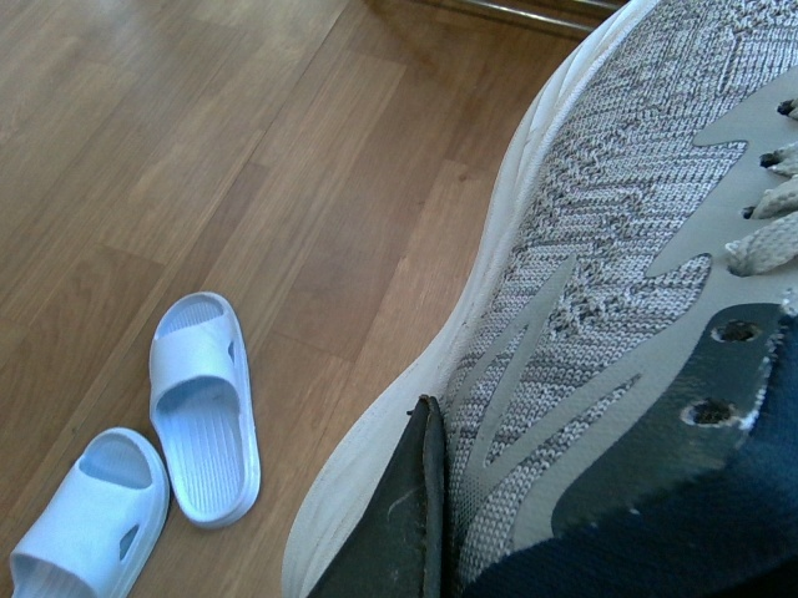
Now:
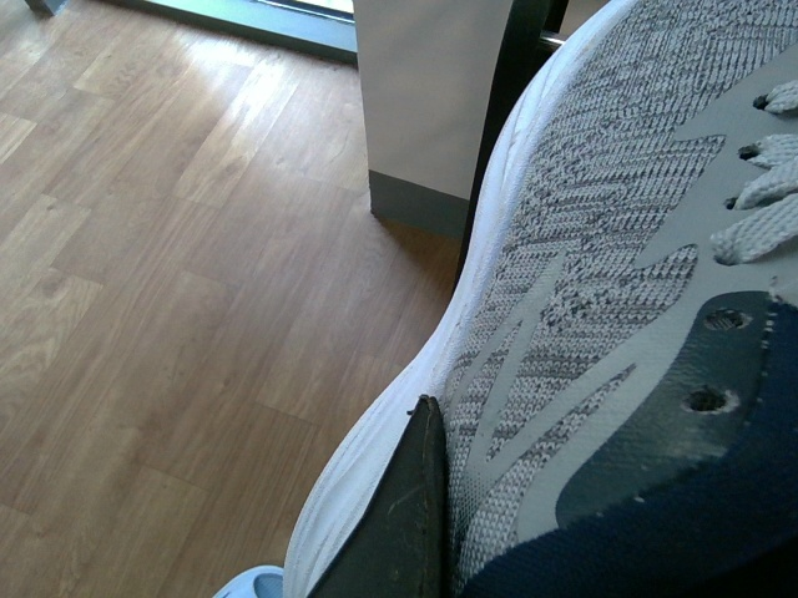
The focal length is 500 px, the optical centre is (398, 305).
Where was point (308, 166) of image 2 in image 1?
hidden
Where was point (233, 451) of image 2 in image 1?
hidden
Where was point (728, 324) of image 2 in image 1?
on the gripper
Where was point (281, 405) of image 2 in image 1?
hidden
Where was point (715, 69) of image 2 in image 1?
moved
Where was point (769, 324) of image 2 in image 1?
on the gripper
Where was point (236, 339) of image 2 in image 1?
hidden
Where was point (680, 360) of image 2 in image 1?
on the gripper
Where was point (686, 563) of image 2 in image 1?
on the gripper
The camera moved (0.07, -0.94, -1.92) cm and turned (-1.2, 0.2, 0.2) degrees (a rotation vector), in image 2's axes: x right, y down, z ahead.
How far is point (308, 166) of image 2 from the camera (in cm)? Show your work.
Same point in image 1: hidden, so can't triangulate
Estimated depth ≈ 86.0 cm
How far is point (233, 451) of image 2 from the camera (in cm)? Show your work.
Same point in image 1: hidden, so can't triangulate
Estimated depth ≈ 65.0 cm
